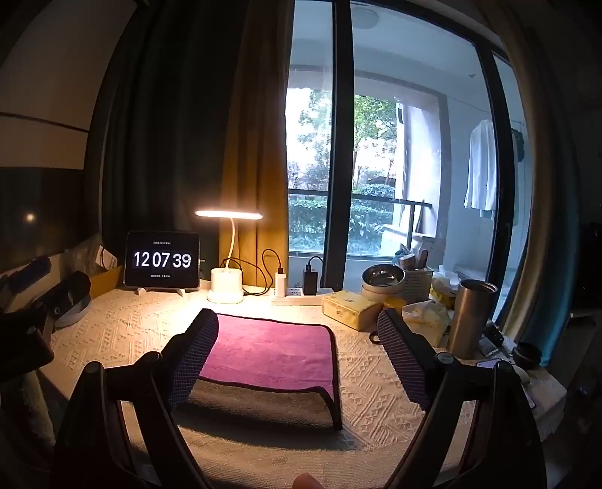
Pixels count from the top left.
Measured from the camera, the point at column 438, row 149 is 195.0 cm away.
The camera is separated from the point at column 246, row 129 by 59.7 cm.
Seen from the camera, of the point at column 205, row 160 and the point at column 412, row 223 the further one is the point at column 412, row 223.
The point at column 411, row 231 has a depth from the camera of 232.5 cm.
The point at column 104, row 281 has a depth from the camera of 50.3 cm.
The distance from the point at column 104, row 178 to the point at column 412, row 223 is 259.6 cm.
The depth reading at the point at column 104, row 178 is 56.3 cm.
